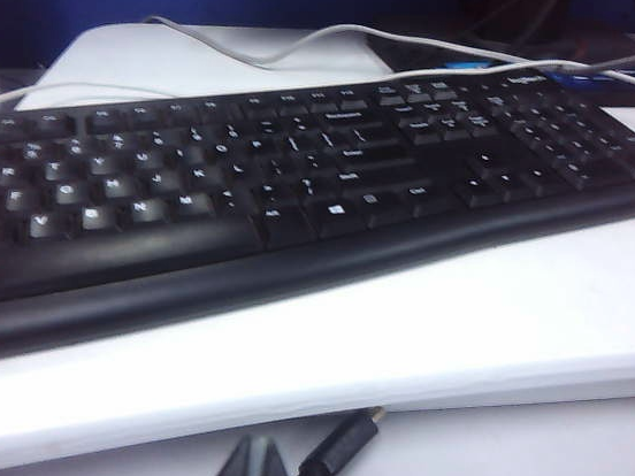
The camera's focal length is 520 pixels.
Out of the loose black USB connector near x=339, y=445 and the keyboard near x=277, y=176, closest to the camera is the loose black USB connector.
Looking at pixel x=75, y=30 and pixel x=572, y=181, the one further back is pixel x=75, y=30.
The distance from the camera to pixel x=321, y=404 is 0.181 metres.
